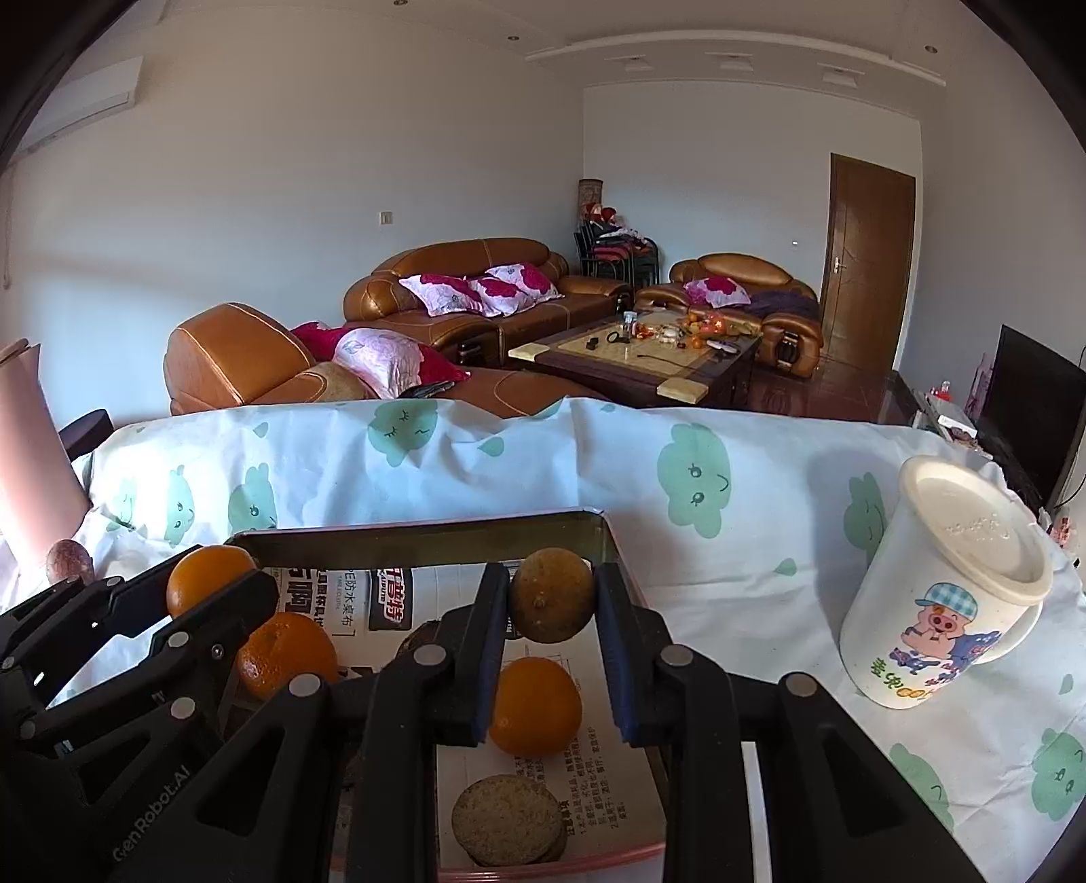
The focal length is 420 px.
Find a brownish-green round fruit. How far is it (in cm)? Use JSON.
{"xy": [552, 593], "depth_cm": 10.8}
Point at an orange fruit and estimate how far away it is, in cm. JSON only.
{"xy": [537, 703], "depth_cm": 12.7}
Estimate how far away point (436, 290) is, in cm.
216.5
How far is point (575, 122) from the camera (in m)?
3.34
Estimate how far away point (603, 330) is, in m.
1.87
